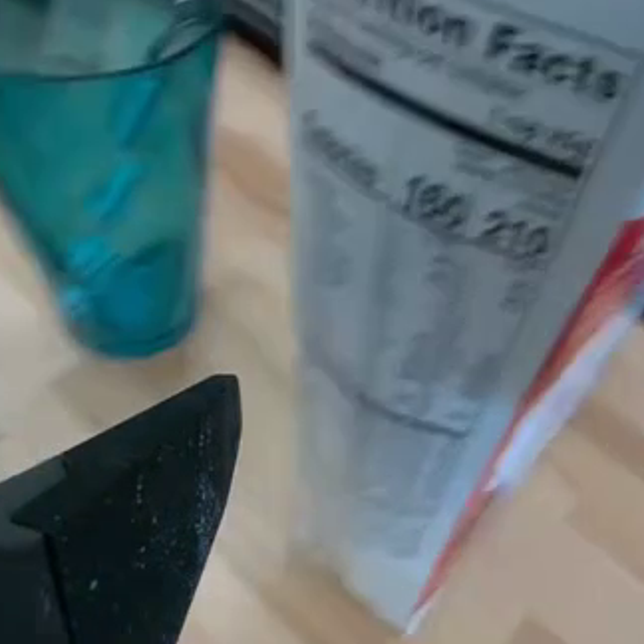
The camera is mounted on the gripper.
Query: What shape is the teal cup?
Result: It is a round tumbler that narrows towards its base.
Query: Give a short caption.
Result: A black gripper finger near a teal cup and a box with a nutrition label on a wooden surface.
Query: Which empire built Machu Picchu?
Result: The Inca Empire built Machu Picchu.
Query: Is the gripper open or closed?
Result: I can't tell, because only one dark finger is clearly in view.
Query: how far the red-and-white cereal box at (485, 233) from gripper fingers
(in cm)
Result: The gap is 3.3 centimeters.
